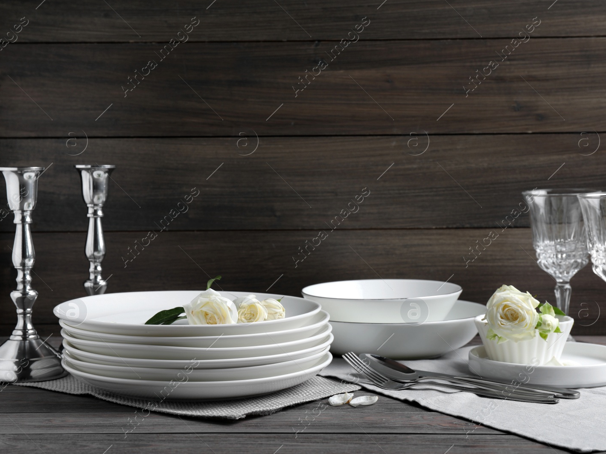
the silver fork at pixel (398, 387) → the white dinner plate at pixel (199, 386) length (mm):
190
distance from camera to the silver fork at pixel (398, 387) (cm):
80.3
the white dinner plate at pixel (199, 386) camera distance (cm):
73.7
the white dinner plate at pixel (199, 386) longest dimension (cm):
22.6
